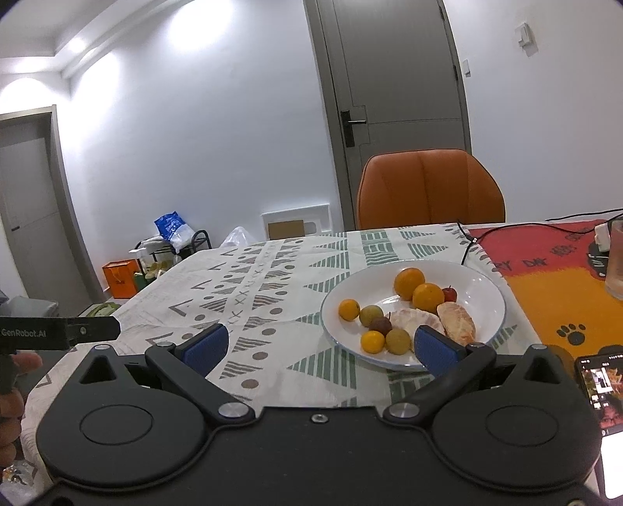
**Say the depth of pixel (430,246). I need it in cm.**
51.7 cm

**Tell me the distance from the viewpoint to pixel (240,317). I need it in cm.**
40.5 cm

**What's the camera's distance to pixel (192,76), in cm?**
162.9 cm

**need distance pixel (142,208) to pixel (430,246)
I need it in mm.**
2322 mm

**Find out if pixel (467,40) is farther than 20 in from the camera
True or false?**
True

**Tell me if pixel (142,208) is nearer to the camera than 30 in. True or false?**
False

